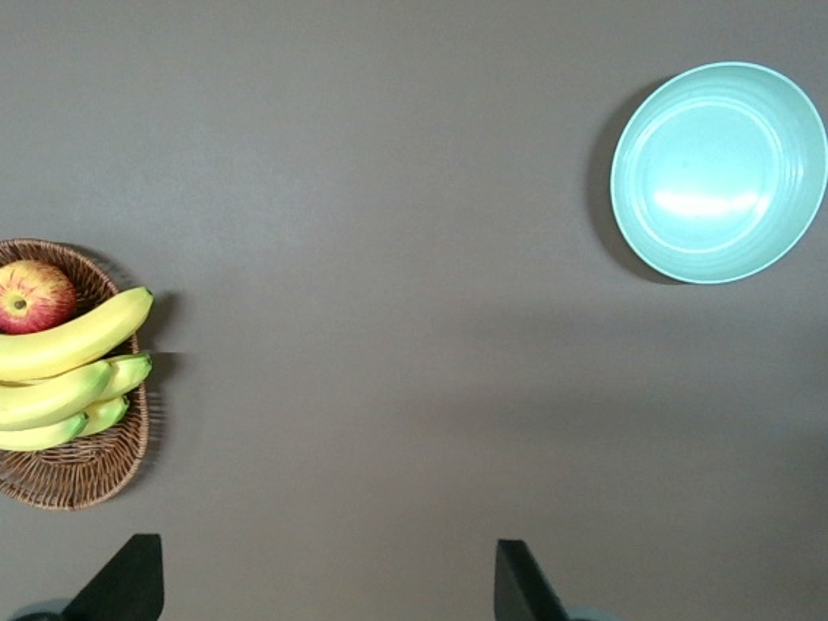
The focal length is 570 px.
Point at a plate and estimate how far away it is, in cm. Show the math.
Pixel: (720, 171)
Edges: (718, 63), (718, 284)
Span in the image = 284 − 63 = 221 px
True span ≈ 19.8 cm
Depth = focal length × true span / span in the image = 570 × 19.8 / 221 = 51.1 cm
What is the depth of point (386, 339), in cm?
58.1
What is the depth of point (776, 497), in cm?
59.9
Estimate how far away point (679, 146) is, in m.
0.54
